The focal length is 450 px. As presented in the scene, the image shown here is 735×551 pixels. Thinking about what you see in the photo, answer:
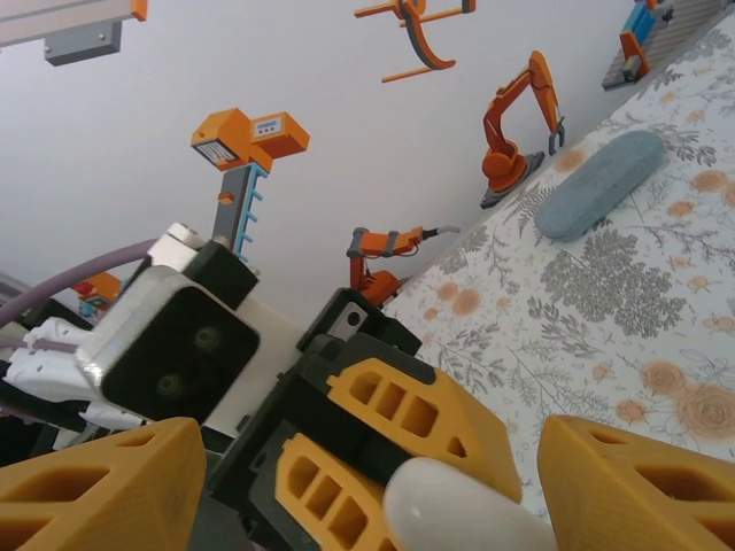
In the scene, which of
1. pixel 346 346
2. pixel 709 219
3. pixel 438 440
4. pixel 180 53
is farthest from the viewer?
pixel 180 53

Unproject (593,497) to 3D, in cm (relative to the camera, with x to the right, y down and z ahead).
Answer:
(3.7, 3.7, 7.3)

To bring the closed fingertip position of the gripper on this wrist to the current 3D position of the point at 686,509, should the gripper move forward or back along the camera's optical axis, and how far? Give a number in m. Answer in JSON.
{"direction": "back", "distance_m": 0.034}

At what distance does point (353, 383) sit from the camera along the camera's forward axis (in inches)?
5.99

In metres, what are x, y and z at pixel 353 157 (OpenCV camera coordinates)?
(-0.022, -0.164, 0.636)

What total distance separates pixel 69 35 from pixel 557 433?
607 millimetres

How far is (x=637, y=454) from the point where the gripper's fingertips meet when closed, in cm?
4.8

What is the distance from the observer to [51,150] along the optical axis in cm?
53.6

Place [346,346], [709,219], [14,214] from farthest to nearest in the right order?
1. [14,214]
2. [709,219]
3. [346,346]

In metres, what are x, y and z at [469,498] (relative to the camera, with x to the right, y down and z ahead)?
(0.022, 0.049, 0.098)

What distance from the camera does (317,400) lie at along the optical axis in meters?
0.17

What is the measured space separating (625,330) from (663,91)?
346 mm

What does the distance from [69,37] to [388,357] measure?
546 mm

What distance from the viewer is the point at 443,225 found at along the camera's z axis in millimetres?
734

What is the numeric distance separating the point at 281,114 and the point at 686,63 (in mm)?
520

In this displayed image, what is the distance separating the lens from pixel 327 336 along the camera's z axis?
0.18 metres

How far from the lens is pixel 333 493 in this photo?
0.14 meters

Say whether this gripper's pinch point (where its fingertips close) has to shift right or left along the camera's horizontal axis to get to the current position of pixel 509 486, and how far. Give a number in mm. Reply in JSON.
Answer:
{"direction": "right", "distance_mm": 36}

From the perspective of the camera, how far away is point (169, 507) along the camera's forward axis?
0.08 meters

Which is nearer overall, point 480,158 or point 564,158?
point 564,158

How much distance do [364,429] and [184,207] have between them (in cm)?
52.0

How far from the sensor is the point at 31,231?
0.58m

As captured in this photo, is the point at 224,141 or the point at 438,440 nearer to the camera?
the point at 438,440

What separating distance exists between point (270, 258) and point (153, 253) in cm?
52.2

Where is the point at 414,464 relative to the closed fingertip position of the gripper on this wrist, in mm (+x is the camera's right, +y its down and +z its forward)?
(10, 12, 16)

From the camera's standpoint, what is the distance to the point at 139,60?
1.675ft

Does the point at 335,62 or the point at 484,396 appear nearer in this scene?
the point at 484,396
